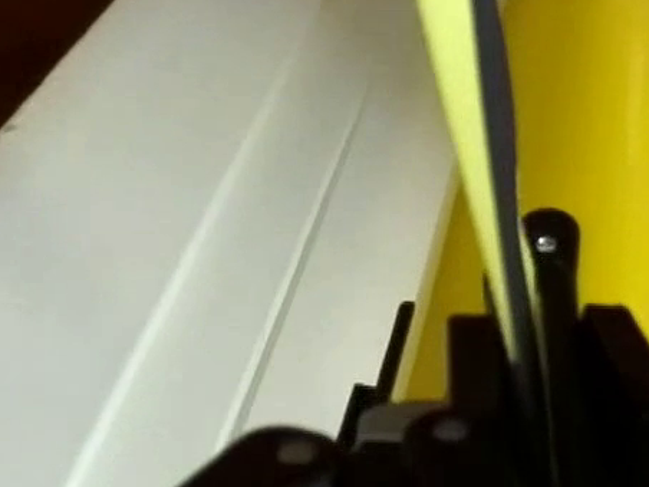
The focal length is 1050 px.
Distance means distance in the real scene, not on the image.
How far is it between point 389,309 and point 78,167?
0.184m

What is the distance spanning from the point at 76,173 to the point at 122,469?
0.177 m

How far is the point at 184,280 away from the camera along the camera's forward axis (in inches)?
20.90

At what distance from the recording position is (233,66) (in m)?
0.682

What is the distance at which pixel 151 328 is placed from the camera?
501 mm

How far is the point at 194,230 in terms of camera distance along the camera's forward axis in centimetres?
56.0

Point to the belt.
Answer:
[447, 3]

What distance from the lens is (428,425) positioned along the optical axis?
0.419 feet

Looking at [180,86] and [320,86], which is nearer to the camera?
[180,86]

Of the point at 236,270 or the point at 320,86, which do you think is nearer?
the point at 236,270

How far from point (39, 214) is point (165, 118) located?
4.80 inches

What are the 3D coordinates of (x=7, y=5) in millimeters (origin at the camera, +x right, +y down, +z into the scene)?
(-205, -154, 689)

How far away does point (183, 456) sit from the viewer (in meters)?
0.459

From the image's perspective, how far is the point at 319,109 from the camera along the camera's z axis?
68.8 centimetres

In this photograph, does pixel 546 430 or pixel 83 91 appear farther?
pixel 83 91

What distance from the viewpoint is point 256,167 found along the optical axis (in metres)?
0.620

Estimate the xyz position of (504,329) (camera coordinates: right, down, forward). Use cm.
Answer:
(2.5, 1.2, 14.4)

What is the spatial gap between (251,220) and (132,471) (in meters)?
0.184
